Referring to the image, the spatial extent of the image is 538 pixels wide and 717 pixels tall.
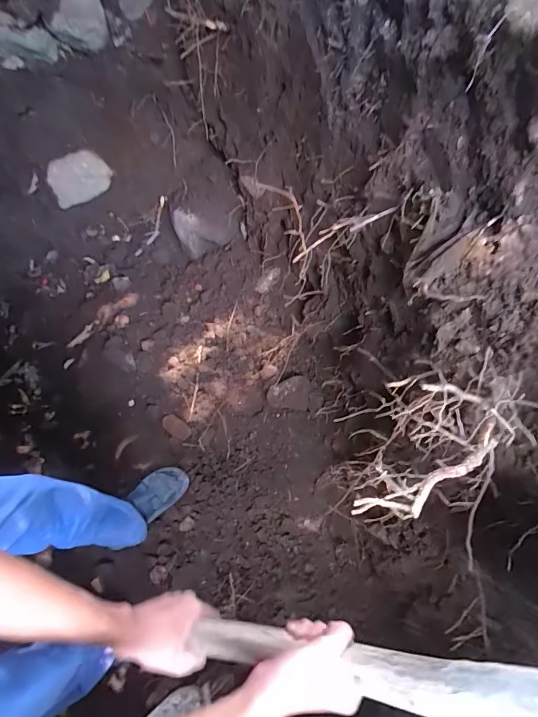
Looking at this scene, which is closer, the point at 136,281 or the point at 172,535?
the point at 172,535

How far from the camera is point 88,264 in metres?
1.377

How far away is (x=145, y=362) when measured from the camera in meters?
1.229

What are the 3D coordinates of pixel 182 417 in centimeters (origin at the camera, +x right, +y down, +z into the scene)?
(-24.8, 17.4, 118.1)

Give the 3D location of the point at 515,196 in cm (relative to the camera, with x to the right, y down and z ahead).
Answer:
(35.9, -23.4, 58.1)

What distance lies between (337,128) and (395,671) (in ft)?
3.116

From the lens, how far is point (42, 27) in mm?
1033

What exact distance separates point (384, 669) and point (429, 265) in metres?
0.548

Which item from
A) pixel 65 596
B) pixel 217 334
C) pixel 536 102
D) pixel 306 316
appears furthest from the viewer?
pixel 217 334

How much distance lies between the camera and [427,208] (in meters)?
0.681

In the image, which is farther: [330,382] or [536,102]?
[330,382]

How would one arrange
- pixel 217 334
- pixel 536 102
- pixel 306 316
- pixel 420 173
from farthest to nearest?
pixel 217 334 > pixel 306 316 > pixel 420 173 > pixel 536 102

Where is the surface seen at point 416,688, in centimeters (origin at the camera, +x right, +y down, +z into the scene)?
(13.0, 28.9, 33.9)

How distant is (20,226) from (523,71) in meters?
1.364

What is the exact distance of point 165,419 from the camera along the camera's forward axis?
118.5 cm

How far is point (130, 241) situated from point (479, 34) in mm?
1159

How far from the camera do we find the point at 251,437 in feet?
3.576

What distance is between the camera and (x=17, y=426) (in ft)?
4.042

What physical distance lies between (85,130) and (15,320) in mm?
643

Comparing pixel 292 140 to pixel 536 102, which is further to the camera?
pixel 292 140

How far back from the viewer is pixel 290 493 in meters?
1.010

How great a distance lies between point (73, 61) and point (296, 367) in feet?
3.238

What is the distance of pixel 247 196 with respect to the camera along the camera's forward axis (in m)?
1.152
